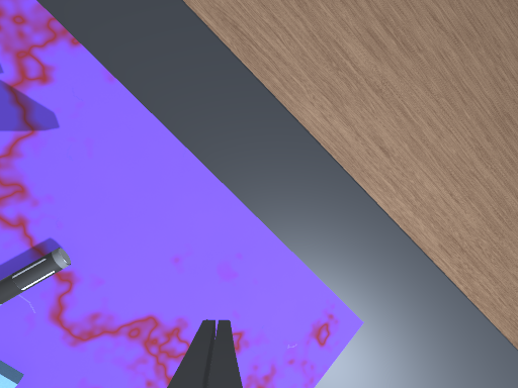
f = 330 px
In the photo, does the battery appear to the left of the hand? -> Yes.
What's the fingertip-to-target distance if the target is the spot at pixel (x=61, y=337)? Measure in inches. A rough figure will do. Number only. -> 5
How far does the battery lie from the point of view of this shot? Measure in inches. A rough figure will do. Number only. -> 6
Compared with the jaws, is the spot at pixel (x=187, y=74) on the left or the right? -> left
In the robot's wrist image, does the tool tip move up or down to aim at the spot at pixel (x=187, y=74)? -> up
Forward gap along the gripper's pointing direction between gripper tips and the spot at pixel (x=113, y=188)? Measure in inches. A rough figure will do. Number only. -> 4
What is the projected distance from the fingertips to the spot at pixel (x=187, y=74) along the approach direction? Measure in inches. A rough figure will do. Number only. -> 5
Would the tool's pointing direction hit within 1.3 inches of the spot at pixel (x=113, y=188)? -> No.
